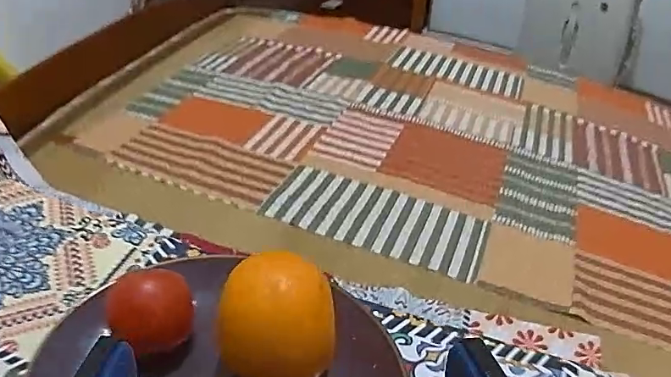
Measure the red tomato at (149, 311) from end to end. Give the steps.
Physical span ≈ 4.3 cm
Opposite edges: (145, 270), (154, 353)
Span in the image = sqrt((154 - 145)^2 + (353 - 270)^2) = 83 px
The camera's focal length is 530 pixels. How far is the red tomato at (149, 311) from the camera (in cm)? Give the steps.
Distance from the camera = focal length * physical span / span in the image = 530 * 4.3 / 83 = 27.5 cm
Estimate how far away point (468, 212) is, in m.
0.691
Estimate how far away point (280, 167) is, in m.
0.771
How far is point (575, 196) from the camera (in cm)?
71.7
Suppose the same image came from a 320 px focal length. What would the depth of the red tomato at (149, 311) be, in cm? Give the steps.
Distance from the camera = focal length * physical span / span in the image = 320 * 4.3 / 83 = 16.6 cm
